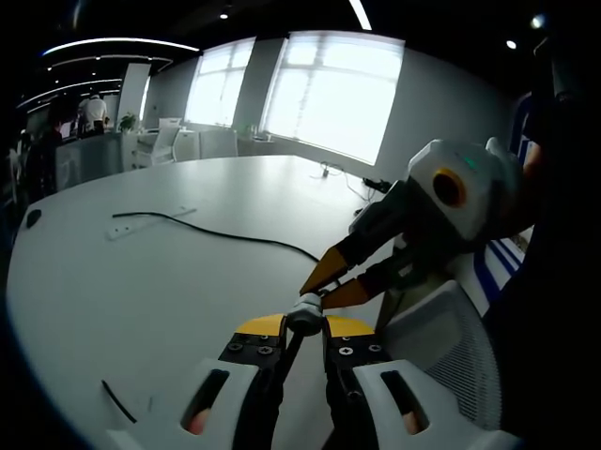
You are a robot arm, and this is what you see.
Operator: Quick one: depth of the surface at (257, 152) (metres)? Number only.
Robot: 2.56
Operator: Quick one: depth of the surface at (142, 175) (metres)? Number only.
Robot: 0.69
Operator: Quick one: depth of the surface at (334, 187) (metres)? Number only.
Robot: 1.23
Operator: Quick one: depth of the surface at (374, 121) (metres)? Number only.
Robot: 2.14
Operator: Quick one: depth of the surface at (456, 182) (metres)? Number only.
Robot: 0.10
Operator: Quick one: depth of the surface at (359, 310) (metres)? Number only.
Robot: 0.36
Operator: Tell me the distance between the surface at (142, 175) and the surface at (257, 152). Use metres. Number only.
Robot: 2.03
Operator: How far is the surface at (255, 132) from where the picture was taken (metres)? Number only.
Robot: 2.88
